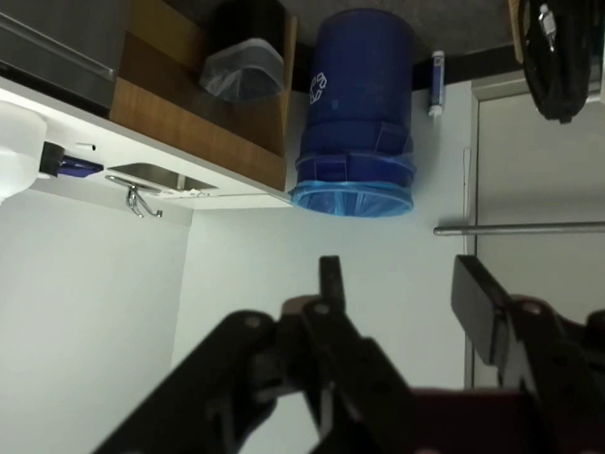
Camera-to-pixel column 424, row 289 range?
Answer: 2.19 m from the camera.
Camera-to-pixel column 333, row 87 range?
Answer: 2.18 m from the camera.
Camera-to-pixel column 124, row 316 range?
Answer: 2.38 m from the camera.
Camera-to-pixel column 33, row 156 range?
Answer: 1.27 m from the camera.
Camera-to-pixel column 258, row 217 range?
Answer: 2.77 m from the camera.
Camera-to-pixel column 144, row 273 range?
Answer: 2.49 m from the camera.
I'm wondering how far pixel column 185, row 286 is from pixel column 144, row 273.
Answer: ~0.45 m
